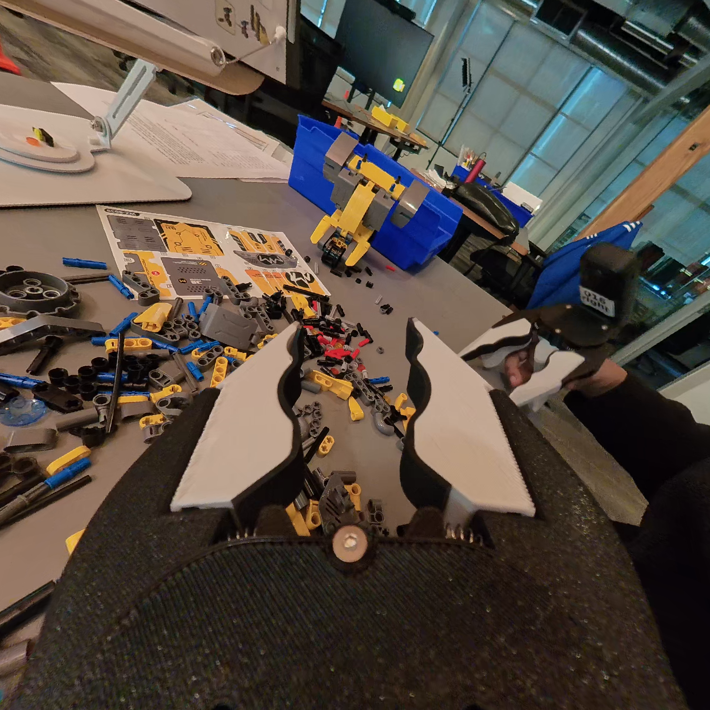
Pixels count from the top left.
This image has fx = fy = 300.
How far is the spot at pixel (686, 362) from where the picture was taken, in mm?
4122 millimeters

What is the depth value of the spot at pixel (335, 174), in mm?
368 millimeters

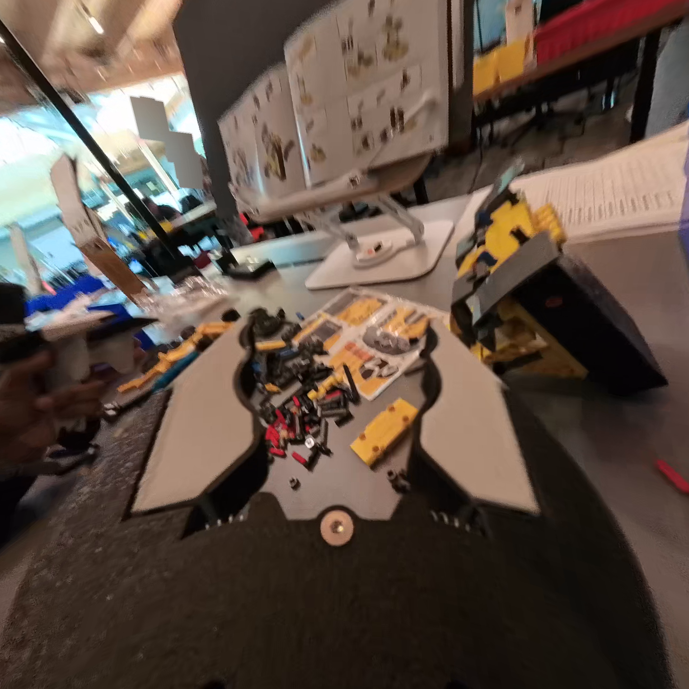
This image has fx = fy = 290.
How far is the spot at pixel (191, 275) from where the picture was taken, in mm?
753 millimeters

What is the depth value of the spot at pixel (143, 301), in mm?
587 millimeters

